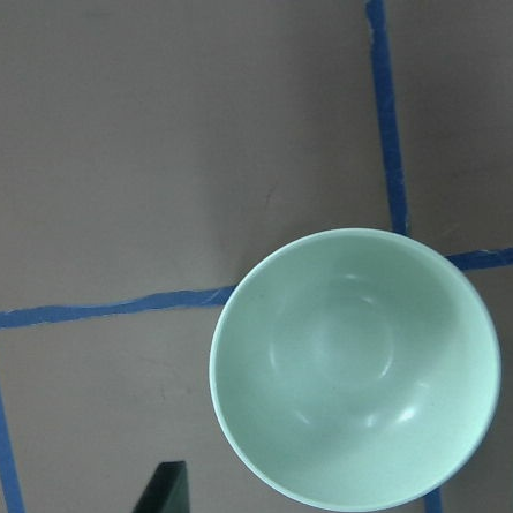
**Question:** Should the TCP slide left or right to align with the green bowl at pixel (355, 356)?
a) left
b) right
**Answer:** b

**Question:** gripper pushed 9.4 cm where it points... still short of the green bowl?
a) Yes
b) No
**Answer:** a

